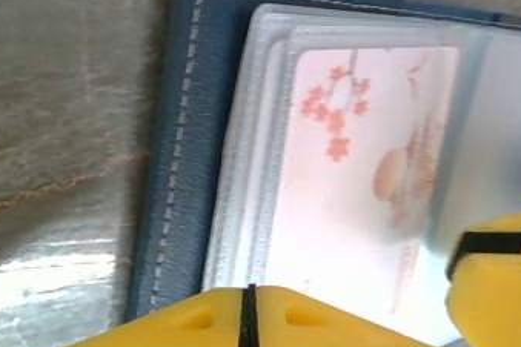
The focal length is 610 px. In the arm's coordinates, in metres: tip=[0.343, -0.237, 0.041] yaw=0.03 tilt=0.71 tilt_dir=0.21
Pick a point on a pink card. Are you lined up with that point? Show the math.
Pink card: at (365, 137)
Spot straight below the gripper: (165, 250)
Offset right in the picture ≈ 0.053 m
Offset up in the picture ≈ 0.008 m
Picture right, in the arm's axes = (cos(yaw), sin(yaw)) = (cos(0.03), sin(0.03)) = (1.000, 0.030)
Picture up, in the arm's axes = (-sin(yaw), cos(yaw)) = (-0.030, 1.000)
Move = offset right · picture right + offset up · picture up = 0.053 · (1.000, 0.030) + 0.008 · (-0.030, 1.000) = (0.053, 0.010) m
New position = tip + move = (0.343, -0.237) + (0.053, 0.010) = (0.396, -0.227) m
Distance to move = √(0.053² + 0.010²) = 0.054 m
Lined up (within 0.02 m)? 0.054 ≥ 0.02, so no
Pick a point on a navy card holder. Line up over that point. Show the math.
Navy card holder: at (174, 137)
Spot straight below the gripper: (165, 250)
Offset right in the picture ≈ 0.005 m
Offset up in the picture ≈ 0.021 m
Picture right, in the arm's axes = (cos(yaw), sin(yaw)) = (cos(0.03), sin(0.03)) = (1.000, 0.030)
Picture up, in the arm's axes = (-sin(yaw), cos(yaw)) = (-0.030, 1.000)
Move = offset right · picture right + offset up · picture up = 0.005 · (1.000, 0.030) + 0.021 · (-0.030, 1.000) = (0.004, 0.021) m
New position = tip + move = (0.343, -0.237) + (0.004, 0.021) = (0.347, -0.216) m
Distance to move = √(0.004² + 0.021²) = 0.021 m
Lined up before moving (within 0.02 m)? 0.021 ≥ 0.02, so no
